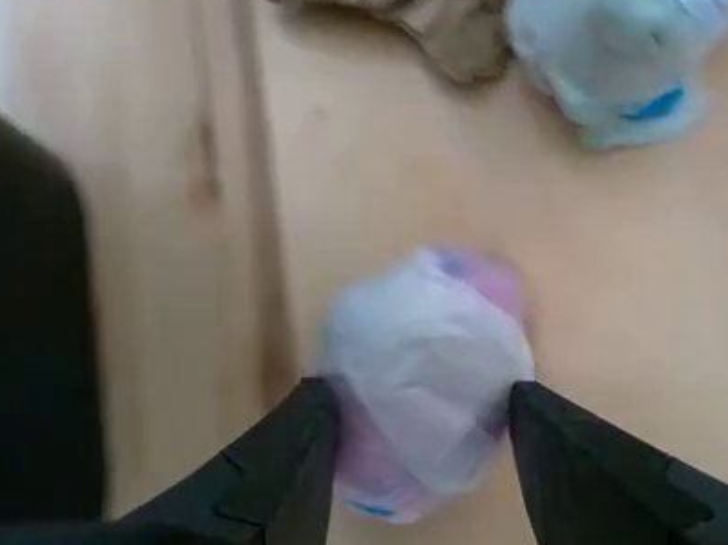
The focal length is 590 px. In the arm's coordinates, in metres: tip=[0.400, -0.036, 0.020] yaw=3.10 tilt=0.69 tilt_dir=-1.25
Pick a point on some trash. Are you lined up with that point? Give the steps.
Trash: pixel (424, 352)
Spot straight below the gripper: (433, 412)
Error right in the image ≈ 0.001 m
Error up in the image ≈ 0.010 m
Image right, in the arm's axes = (cos(yaw), sin(yaw)) = (cos(3.10), sin(3.10)) = (-0.999, 0.042)
Image up, in the arm's axes = (-sin(yaw), cos(yaw)) = (-0.042, -0.999)
Move = error right × image right + error up × image up = 0.001 × (-0.999, 0.042) + 0.010 × (-0.042, -0.999) = (-0.001, -0.010) m
New position = tip + move = (0.400, -0.036) + (-0.001, -0.010) = (0.399, -0.046) m
Distance to move = √((-0.001)² + (-0.010)²) = 0.010 m
Lined up (within 0.02 m)? 0.010 < 0.02, so yes
